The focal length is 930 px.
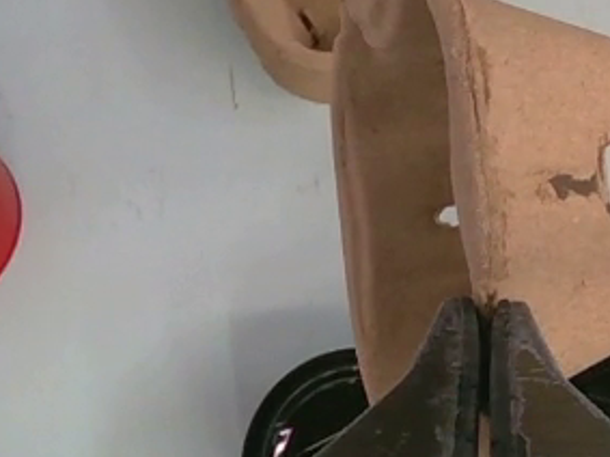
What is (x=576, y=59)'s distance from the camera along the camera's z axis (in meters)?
0.164

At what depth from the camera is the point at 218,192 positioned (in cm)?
49.7

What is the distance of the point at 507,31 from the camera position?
15.6cm

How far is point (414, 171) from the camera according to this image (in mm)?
179

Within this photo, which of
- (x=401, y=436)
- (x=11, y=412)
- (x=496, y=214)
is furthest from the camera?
(x=11, y=412)

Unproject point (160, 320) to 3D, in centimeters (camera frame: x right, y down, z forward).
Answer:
(-6.6, 4.4, 47.4)

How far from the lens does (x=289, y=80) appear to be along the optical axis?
454 mm

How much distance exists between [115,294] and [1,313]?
52 millimetres

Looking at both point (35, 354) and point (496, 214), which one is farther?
point (35, 354)

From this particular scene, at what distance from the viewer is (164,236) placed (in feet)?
1.606

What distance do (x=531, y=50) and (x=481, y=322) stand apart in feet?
0.176

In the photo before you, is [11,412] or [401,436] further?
[11,412]

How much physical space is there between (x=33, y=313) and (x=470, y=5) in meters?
0.368

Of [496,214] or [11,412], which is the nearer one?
[496,214]

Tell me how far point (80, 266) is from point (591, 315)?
0.362 meters

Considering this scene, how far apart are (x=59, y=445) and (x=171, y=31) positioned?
224mm

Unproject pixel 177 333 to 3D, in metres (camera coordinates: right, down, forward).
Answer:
(-0.058, 0.050, 0.471)

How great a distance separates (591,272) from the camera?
16.2cm

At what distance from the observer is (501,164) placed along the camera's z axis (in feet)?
0.501

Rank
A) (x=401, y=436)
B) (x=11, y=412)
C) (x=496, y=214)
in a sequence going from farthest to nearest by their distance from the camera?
(x=11, y=412) > (x=496, y=214) > (x=401, y=436)

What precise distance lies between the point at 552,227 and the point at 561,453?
84mm

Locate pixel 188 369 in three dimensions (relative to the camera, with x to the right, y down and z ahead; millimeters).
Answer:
(-52, 67, 465)

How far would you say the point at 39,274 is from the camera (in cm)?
48.6
